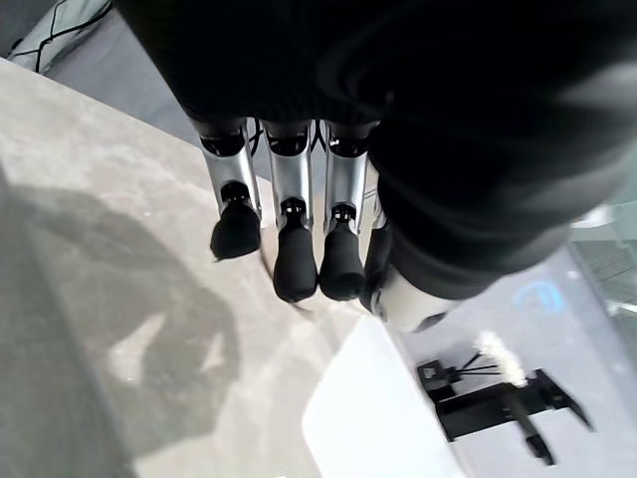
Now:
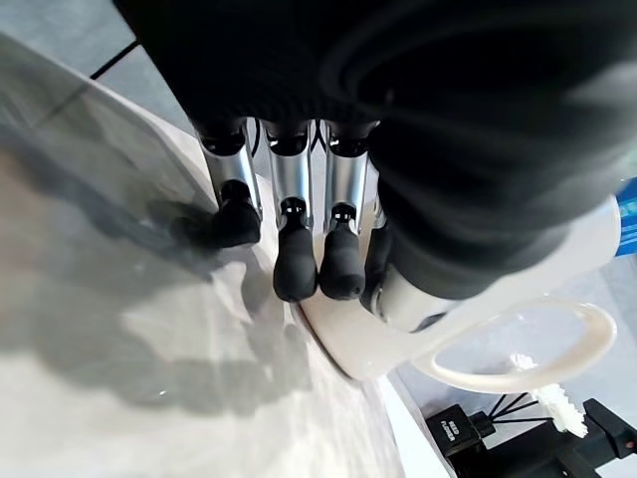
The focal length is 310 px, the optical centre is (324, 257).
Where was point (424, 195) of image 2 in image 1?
on the gripper
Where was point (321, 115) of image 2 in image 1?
on the gripper
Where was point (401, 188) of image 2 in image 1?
on the gripper
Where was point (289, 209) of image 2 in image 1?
on the gripper
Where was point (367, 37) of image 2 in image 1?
on the gripper
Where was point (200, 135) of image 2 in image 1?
on the gripper
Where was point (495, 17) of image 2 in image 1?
on the gripper
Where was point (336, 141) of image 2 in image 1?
on the gripper
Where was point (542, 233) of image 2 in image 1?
on the gripper
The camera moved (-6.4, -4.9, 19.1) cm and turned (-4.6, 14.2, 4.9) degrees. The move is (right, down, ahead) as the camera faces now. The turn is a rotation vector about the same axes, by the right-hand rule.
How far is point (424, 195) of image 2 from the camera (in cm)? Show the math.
In image 1: it moves with the camera, so can't triangulate
Depth by eye ≈ 6.3 cm
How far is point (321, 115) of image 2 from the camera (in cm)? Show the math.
In image 1: it moves with the camera, so can't triangulate
Depth by eye ≈ 7.6 cm
